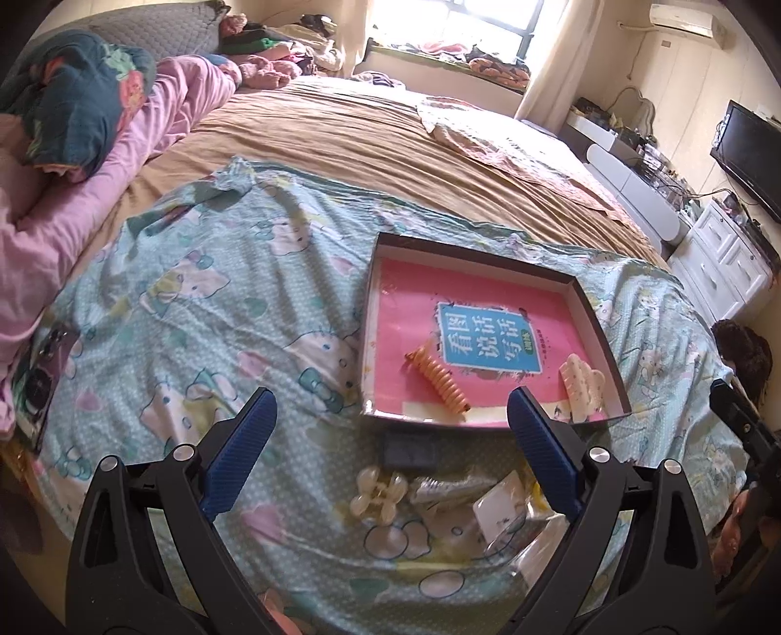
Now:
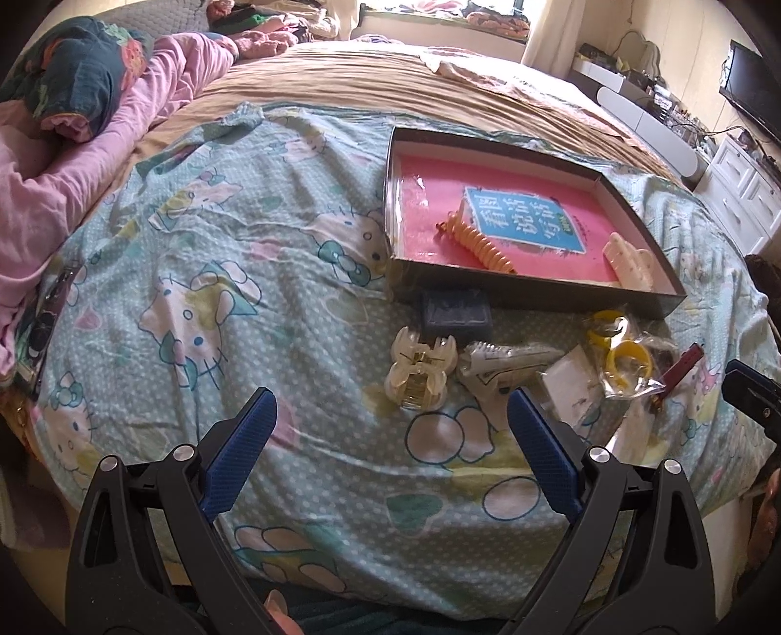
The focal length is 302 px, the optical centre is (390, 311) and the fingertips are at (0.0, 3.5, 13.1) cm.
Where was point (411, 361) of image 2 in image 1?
[371, 496]
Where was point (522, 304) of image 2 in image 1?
[471, 434]
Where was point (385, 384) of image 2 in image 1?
[351, 505]
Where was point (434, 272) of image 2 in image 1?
[395, 424]
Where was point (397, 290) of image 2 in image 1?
[364, 425]
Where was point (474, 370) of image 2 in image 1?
[419, 500]
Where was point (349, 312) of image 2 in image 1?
[324, 439]
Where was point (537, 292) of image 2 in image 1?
[482, 433]
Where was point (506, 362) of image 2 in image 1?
[444, 496]
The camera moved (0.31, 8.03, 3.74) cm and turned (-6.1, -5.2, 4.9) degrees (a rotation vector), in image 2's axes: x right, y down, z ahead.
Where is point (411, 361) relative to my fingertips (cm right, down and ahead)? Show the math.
Match in image 1: (371, 496)
Lens distortion: too large to triangulate
Estimated depth ~ 15.5 cm
Right of the camera = (x - centre x) * depth / focal length = (411 - 390) * 15.5 / 302 = 1.1 cm
Down from the camera = (y - centre y) * depth / focal length = (361 - 311) * 15.5 / 302 = 2.6 cm
From the fingertips = (right, down, depth) - fingertips = (1.1, 2.6, 15.5) - (0.0, 3.5, 13.1) = (1.1, -0.9, 2.4) cm
Between the fingers? no
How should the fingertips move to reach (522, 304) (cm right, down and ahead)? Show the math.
Match in image 1: (471, 434)
Lens distortion: too large to triangulate
Estimated depth ~ 20.0 cm
Right of the camera ~ 9.4 cm
Down from the camera ~ -0.6 cm
From the fingertips = (right, down, depth) - fingertips = (9.4, -0.6, 20.0) - (0.0, 3.5, 13.1) = (9.4, -4.1, 6.9) cm
Between the fingers? no
